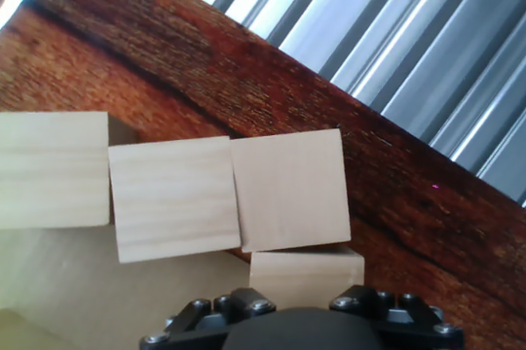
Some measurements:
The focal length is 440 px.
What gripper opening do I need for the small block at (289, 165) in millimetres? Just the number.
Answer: 56
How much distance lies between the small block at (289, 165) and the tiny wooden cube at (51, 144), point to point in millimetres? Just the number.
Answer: 118
